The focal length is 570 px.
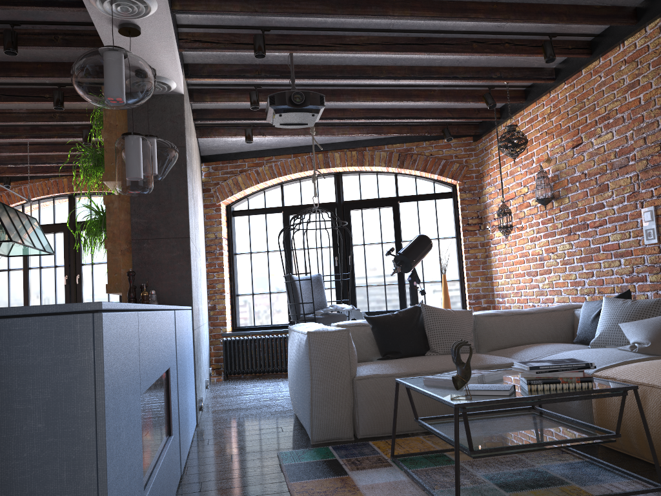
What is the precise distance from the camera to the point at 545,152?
531 cm

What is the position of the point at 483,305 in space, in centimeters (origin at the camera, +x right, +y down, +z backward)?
(176, 62, -659)

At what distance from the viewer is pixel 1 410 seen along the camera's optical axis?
3.81 ft

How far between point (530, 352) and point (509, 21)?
2.22 m

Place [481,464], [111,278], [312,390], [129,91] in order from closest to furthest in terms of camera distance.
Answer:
1. [129,91]
2. [481,464]
3. [312,390]
4. [111,278]

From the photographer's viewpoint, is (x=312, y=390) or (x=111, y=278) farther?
(x=111, y=278)

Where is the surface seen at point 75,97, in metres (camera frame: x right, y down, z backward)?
(-2.13, -1.29, -4.78)

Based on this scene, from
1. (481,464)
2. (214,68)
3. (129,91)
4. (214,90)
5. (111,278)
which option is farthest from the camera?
(214,90)

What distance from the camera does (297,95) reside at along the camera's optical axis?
4.06m

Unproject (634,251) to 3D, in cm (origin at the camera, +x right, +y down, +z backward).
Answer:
(223, 0, -420)

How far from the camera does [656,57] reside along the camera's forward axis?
391 centimetres

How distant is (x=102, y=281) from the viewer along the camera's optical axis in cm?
4180

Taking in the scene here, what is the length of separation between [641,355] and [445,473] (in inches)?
53.0

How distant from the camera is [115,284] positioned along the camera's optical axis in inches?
165

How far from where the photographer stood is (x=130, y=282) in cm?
390

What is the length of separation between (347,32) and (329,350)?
2.29m

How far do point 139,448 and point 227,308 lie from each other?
5499 mm

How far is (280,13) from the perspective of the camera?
11.6ft

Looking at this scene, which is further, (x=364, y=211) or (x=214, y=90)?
(x=364, y=211)

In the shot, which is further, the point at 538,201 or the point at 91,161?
the point at 538,201

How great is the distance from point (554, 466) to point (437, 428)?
0.54m

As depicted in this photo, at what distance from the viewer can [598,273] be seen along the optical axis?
15.1 feet

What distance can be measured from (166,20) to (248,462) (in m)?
2.43
